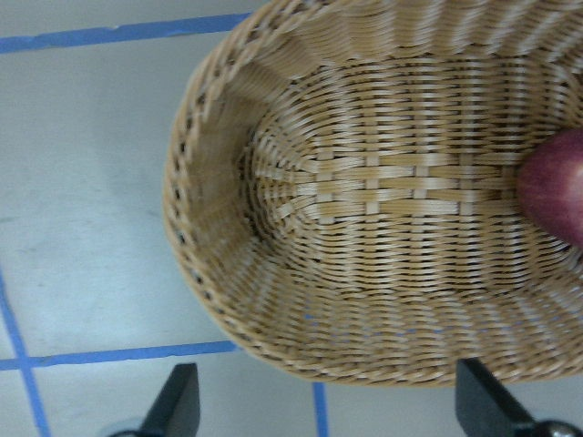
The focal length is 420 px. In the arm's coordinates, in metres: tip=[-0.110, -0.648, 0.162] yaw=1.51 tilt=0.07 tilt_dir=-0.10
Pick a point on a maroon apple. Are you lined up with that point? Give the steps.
Maroon apple: at (549, 188)
Spot straight below the gripper: (310, 258)
Error right in the image ≈ 0.153 m
Error up in the image ≈ 0.050 m
Image right, in the arm's axes = (cos(yaw), sin(yaw)) = (cos(1.51), sin(1.51)) = (0.061, 0.998)
Image up, in the arm's axes = (-sin(yaw), cos(yaw)) = (-0.998, 0.061)
Move = error right · image right + error up · image up = 0.153 · (0.061, 0.998) + 0.050 · (-0.998, 0.061) = (-0.041, 0.156) m
Goal = tip + move = (-0.110, -0.648) + (-0.041, 0.156) = (-0.151, -0.492) m
Distance to move = √((-0.041)² + 0.156²) = 0.161 m
Lined up (within 0.02 m)? 0.161 ≥ 0.02, so no
